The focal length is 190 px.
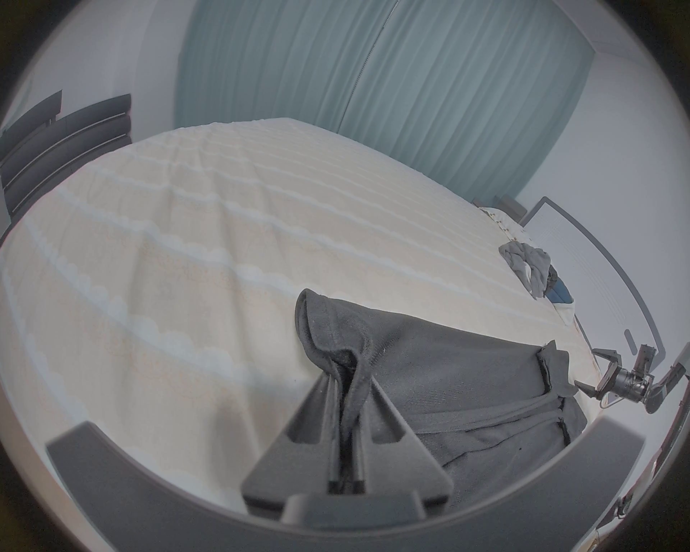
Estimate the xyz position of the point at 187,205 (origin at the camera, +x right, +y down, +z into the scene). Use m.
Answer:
(-0.170, -0.077, 0.157)

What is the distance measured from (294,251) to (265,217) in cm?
5.8

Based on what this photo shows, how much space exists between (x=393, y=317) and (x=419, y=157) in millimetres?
1521

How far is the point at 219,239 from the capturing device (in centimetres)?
14.8

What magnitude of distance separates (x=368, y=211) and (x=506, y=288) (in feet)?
1.24

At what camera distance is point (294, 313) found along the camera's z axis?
13.7 centimetres

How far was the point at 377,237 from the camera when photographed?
0.26 m

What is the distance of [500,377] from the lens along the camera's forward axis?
15.7cm

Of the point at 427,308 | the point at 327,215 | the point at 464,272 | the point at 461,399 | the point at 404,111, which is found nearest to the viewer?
the point at 461,399

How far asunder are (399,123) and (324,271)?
1462 mm

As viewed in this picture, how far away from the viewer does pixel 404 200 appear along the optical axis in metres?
0.44

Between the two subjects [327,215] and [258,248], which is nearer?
[258,248]

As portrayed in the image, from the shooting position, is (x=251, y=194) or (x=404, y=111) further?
(x=404, y=111)

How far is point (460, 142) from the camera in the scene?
1.08 metres

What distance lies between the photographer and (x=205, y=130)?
34.6 centimetres

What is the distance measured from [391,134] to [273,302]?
1499 millimetres

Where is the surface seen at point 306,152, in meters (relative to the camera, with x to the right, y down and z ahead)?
(-0.099, -0.321, 0.425)

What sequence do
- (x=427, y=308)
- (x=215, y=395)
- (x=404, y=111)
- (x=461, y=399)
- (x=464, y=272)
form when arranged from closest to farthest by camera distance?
(x=215, y=395), (x=461, y=399), (x=427, y=308), (x=464, y=272), (x=404, y=111)

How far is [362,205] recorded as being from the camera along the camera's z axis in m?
0.31

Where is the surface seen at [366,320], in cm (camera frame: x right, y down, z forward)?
(1.7, 3.4, 14.0)

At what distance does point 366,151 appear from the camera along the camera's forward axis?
80.3 cm

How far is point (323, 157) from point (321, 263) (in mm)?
405
